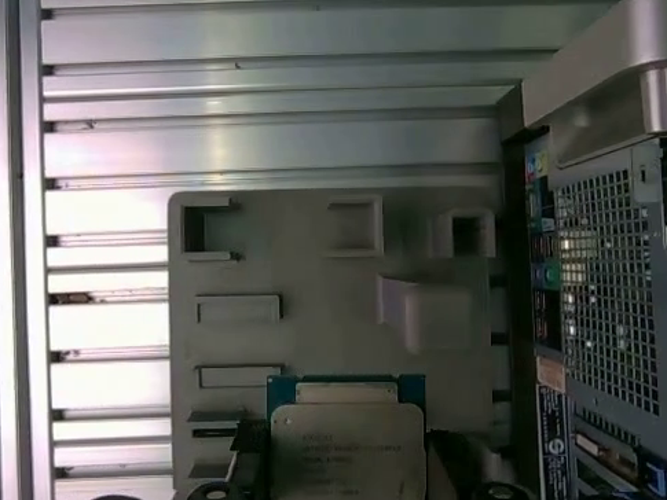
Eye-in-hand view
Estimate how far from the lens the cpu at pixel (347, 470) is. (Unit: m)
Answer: approximately 0.150 m
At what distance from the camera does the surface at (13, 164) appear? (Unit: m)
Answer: approximately 0.364 m
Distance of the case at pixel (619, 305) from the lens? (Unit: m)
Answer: approximately 0.268 m
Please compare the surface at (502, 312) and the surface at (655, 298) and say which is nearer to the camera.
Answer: the surface at (655, 298)
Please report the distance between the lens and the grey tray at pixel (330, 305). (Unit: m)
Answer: approximately 0.369 m
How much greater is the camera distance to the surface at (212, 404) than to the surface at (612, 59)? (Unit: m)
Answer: approximately 0.130 m
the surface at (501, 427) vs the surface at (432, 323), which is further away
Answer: the surface at (501, 427)
